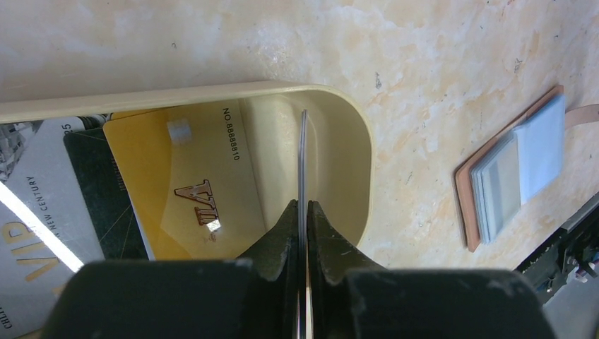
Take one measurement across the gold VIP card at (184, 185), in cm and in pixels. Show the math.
Real size: about 5.6 cm
Edges: (131, 197), (252, 170)
Size in the image = sqrt((252 - 131)^2 + (197 - 170)^2) = 124 px
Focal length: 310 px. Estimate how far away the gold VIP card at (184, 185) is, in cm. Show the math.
Distance = focal length * real size / size in the image = 310 * 5.6 / 124 = 14.0 cm
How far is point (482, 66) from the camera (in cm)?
23.5
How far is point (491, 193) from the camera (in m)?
0.271
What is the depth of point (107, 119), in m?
0.117
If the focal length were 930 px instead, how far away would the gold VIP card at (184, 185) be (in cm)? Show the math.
Distance = focal length * real size / size in the image = 930 * 5.6 / 124 = 42.0 cm
